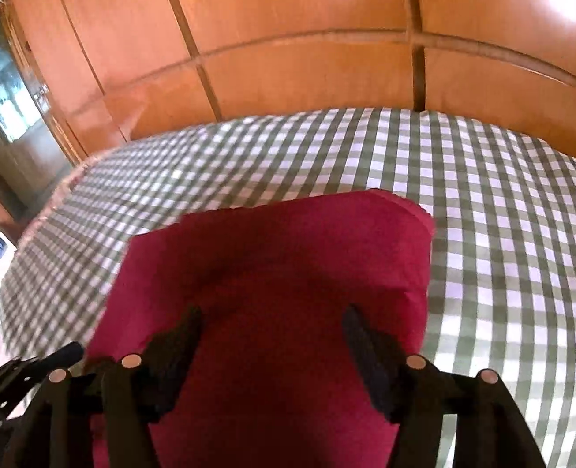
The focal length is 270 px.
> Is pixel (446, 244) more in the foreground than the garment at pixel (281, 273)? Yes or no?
no
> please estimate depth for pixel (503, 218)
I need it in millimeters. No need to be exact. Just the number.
196
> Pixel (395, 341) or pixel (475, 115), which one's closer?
pixel (395, 341)
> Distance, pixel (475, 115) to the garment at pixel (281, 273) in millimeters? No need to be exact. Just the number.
375
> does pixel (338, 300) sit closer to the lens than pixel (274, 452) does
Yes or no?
no
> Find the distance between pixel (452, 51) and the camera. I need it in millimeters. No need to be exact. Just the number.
254
